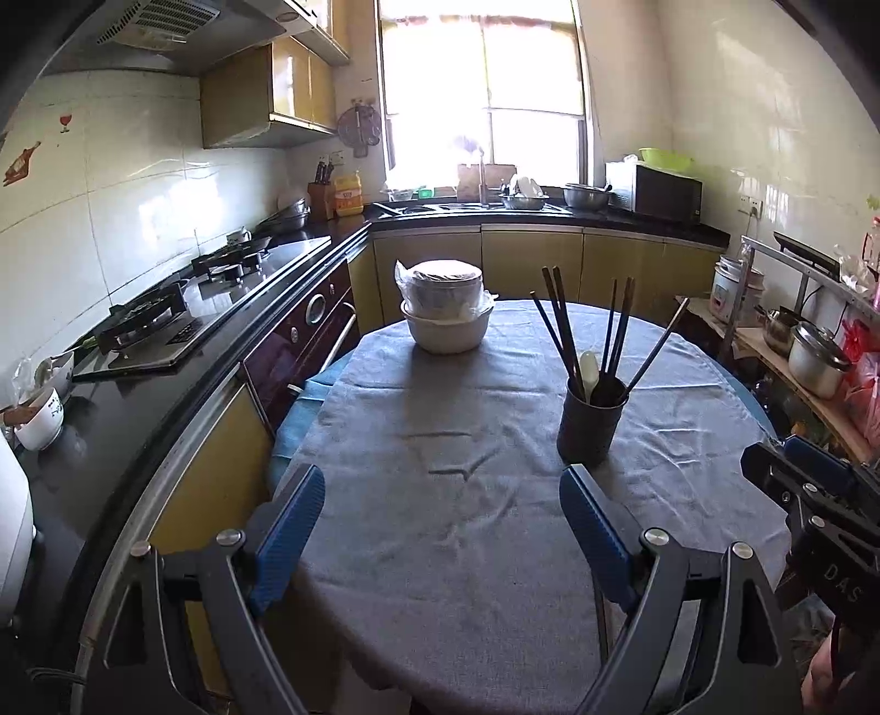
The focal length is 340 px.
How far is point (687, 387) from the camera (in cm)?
52.0
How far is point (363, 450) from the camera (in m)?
0.460
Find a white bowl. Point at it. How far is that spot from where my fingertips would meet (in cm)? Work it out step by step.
Where the fingertips would meet: pixel (438, 466), depth ≈ 13.1 cm
White bowl: pixel (435, 336), depth ≈ 62.5 cm
Forward = object depth − fingertip depth = 62.5 − 13.1 = 49.4 cm
Right of the fingertips ≈ -0.8 cm
Down from the fingertips ≈ -11.2 cm
Distance = √(forward² + right² + down²) = √(49.4² + (-0.8)² + (-11.2)²) = 50.7 cm
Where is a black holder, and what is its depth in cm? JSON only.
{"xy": [588, 428], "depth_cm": 37.4}
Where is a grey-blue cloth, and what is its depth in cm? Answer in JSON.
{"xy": [444, 564], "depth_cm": 31.5}
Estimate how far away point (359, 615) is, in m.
0.267
